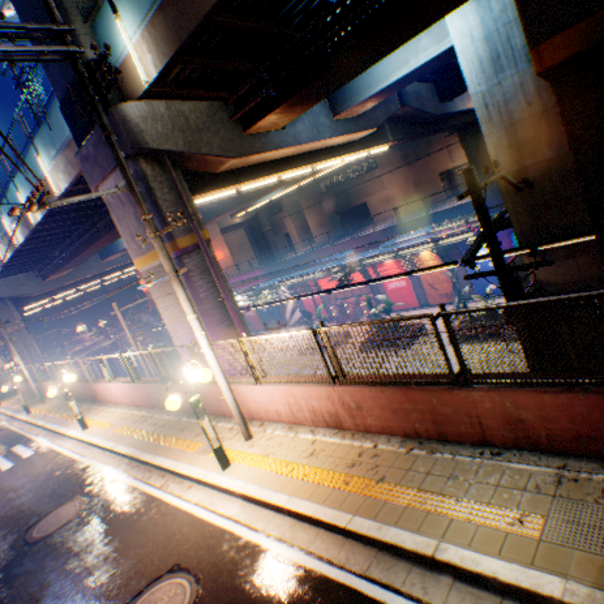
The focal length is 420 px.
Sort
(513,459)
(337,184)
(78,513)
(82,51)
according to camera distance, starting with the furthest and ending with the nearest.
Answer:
(337,184) → (78,513) → (82,51) → (513,459)

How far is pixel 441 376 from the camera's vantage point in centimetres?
624

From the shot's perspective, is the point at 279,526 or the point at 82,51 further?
the point at 82,51

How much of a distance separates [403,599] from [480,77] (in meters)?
15.3

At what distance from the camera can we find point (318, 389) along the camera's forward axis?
27.6ft

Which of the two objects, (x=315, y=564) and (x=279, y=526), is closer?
(x=315, y=564)

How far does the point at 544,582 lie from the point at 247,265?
177 ft

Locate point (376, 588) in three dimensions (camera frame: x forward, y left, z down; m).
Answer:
(5.14, -0.90, 3.43)

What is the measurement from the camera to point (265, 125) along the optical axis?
49.2 feet

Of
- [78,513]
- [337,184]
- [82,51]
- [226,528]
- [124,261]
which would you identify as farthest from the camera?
[337,184]

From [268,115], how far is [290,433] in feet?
33.8

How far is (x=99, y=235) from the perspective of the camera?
26.7 metres

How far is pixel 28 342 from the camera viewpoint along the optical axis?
3781cm

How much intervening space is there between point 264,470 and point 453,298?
79.3 ft

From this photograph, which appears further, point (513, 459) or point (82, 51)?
point (82, 51)

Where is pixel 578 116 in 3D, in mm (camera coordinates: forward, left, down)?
(5205, -3611, -2422)

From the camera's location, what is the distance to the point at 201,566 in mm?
6802

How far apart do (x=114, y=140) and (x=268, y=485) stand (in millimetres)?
7427

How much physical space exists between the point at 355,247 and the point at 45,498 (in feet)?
93.0

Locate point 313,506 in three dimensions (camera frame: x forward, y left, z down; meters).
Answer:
(6.68, -0.20, 3.19)

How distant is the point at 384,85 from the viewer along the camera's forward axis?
53.5ft

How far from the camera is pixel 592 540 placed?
433 centimetres

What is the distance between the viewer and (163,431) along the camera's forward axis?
41.7ft
